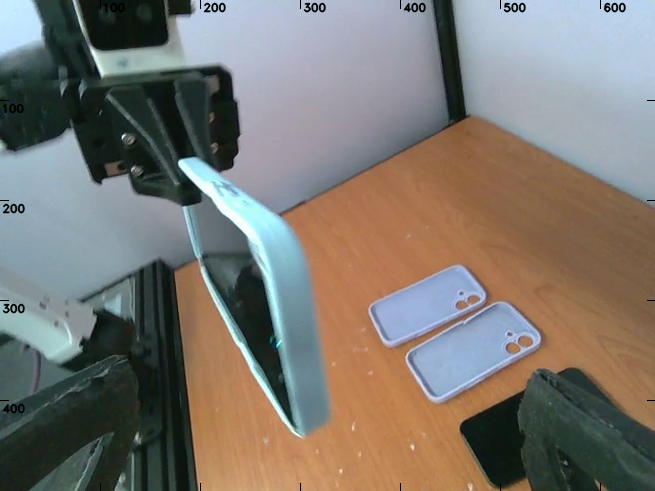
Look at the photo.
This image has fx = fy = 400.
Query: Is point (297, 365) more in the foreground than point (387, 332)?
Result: Yes
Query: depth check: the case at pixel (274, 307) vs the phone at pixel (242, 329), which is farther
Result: phone
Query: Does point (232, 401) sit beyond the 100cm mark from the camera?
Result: No
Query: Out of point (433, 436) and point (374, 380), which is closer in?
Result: point (433, 436)
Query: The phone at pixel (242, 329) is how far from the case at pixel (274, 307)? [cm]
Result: 7.7
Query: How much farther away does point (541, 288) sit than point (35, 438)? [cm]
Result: 45.5
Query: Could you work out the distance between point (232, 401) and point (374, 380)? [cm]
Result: 20.2
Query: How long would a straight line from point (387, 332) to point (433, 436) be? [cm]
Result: 14.4
